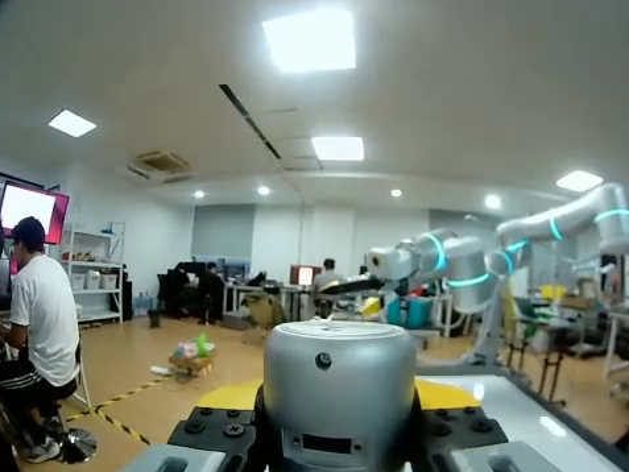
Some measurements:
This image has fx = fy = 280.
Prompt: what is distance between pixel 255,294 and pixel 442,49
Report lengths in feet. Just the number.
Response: 11.9

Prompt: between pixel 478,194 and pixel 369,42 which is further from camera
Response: pixel 478,194

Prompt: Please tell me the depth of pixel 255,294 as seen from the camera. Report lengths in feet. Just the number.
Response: 12.6

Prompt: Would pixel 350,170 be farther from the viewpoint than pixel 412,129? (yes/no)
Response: Yes.

